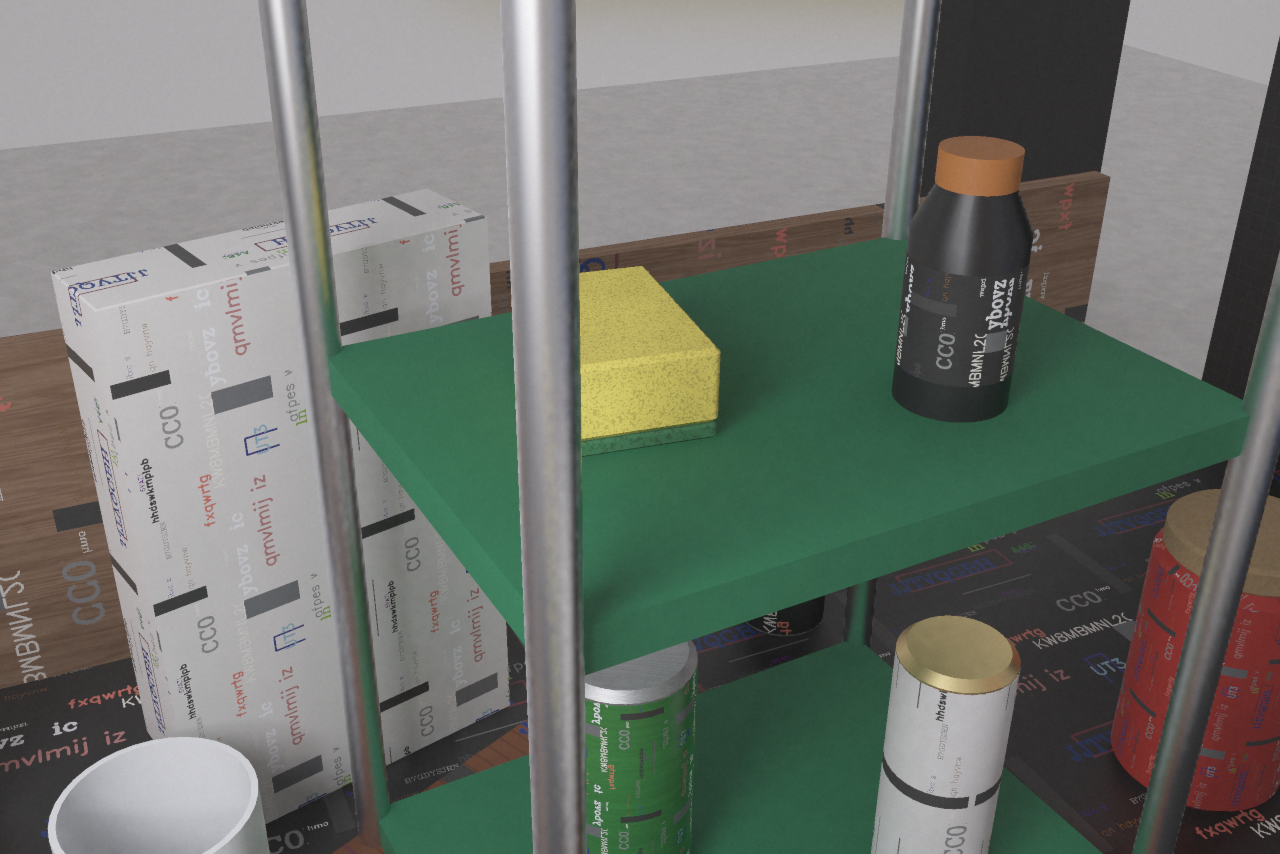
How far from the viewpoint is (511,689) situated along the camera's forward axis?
2.590 ft

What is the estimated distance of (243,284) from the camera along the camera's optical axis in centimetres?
57.1

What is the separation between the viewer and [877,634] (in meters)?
0.840

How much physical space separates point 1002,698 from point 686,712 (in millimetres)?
135

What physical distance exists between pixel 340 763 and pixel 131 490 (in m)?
0.211

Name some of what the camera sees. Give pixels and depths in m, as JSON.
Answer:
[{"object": "bottle", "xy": [964, 284], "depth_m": 0.480}, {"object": "jar", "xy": [1246, 676], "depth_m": 0.658}]

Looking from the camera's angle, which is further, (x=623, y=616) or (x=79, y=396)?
(x=79, y=396)

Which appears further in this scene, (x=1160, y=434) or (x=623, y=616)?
(x=1160, y=434)

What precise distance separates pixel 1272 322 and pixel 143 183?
4.158m

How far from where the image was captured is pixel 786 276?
2.085 ft

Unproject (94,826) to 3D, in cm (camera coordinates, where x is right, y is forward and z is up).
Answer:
(-24.8, 61.2, -18.2)

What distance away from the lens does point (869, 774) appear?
70.3 cm

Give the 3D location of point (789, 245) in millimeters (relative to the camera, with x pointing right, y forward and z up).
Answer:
(123, 1105, 149)

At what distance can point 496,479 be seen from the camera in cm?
46.5

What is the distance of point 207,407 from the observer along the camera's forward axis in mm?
581

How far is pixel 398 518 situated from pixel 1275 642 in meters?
0.431

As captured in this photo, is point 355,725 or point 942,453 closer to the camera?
point 942,453

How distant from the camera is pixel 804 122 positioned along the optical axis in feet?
15.991
